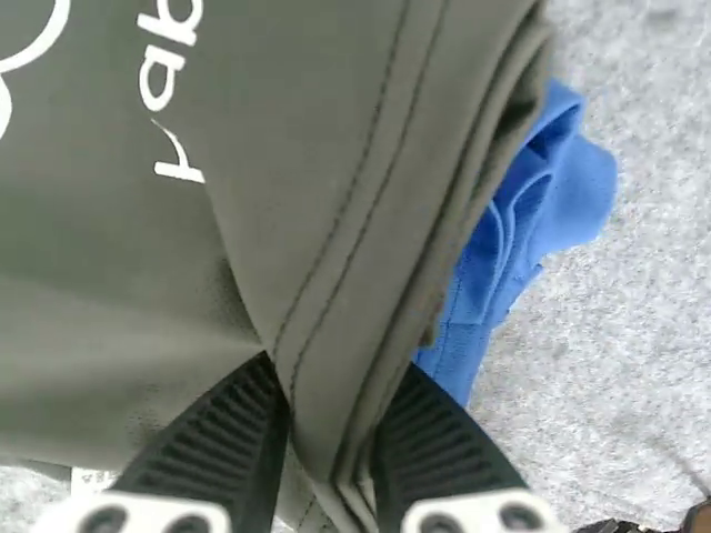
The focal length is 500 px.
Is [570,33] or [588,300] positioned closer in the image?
[570,33]

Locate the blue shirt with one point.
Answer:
(533, 222)

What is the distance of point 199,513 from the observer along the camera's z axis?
0.073 m

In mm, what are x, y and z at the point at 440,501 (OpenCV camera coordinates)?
(11, 36, 77)

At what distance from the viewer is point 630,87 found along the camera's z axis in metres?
0.163

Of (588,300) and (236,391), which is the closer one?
(236,391)

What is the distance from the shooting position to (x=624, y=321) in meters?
0.202

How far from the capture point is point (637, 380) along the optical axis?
8.43 inches

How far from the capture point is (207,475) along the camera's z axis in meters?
0.083

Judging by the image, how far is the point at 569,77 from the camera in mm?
162

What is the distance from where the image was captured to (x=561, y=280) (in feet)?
0.638

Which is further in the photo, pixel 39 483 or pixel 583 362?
pixel 39 483

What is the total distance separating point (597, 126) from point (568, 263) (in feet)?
0.168

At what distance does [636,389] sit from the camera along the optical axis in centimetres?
21.6

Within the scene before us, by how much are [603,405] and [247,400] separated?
0.583 feet

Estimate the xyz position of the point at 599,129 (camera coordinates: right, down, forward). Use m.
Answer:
(0.078, -0.046, 0.170)

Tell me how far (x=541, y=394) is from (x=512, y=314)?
0.144 ft
